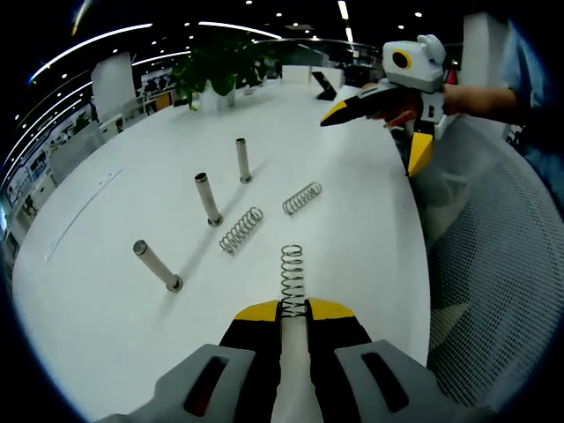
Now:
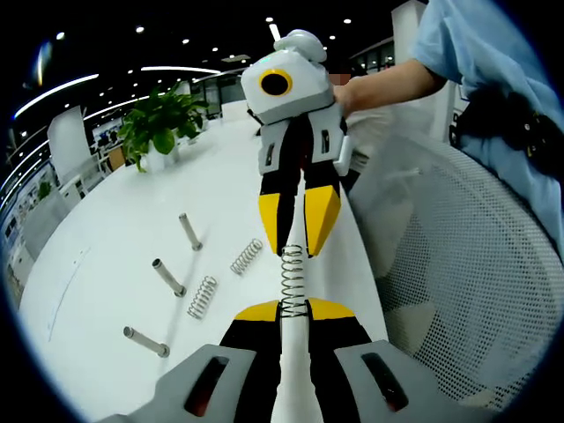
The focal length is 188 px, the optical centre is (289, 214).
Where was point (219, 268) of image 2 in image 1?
[268, 203]
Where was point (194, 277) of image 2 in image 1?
[236, 208]
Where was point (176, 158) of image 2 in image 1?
[231, 103]
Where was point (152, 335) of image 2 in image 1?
[168, 262]
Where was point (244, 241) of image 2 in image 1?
[302, 182]
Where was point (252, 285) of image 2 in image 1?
[302, 228]
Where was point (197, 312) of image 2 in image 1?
[231, 246]
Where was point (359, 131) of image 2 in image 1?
hidden
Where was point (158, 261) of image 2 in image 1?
[203, 175]
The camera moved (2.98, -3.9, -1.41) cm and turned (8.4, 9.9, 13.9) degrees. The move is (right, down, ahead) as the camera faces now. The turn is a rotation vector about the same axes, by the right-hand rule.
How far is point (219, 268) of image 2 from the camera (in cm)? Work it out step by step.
In image 1: (268, 203)
Lens distortion: too large to triangulate
Depth by eye ≈ 22.2 cm
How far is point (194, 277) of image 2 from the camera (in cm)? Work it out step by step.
In image 1: (236, 208)
Lens distortion: too large to triangulate
Depth by eye ≈ 21.0 cm
